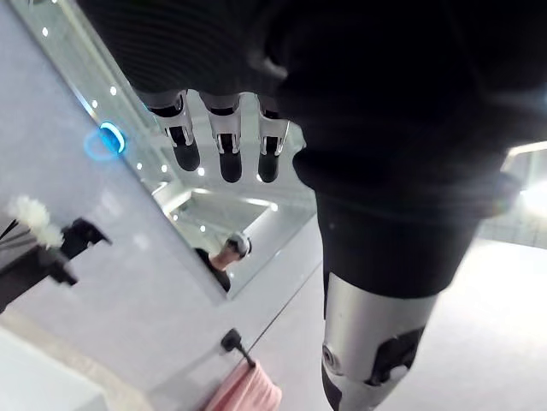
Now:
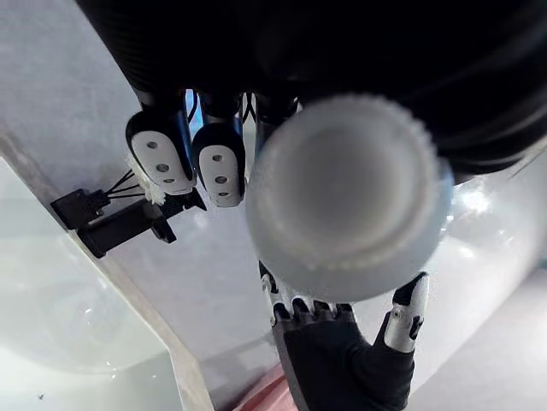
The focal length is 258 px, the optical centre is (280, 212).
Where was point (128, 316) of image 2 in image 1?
[43, 369]
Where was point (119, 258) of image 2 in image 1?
[25, 308]
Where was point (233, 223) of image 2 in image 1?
[156, 244]
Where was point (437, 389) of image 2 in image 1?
hidden
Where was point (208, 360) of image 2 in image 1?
[157, 388]
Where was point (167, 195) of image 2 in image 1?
[66, 234]
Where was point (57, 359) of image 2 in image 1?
out of view
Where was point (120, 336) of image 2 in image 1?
[38, 392]
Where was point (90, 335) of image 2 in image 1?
[2, 398]
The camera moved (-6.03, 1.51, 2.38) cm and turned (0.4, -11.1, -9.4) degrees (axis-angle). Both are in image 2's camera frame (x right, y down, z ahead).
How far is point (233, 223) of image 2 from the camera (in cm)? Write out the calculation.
Match in image 1: (156, 244)
Lens distortion: small
Without the rotation = (156, 244) rotated by (-0.4, 11.1, 9.4) degrees = (209, 228)
Shift in x = 209 - 233 = -24 px
Pixels from centre = 209 - 280 = -71 px
Depth = (focal length * move right - pixels from centre * move ahead) / shift = (258 * (-6.03) - (-71) * 2.38) / (-24) = (-1555.74 - (-168.98)) / (-24) = -1386.76 / (-24) = 57.8 cm
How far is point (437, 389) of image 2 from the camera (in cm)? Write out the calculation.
Match in image 1: hidden, so can't triangulate
Depth by eye ≈ 96.7 cm
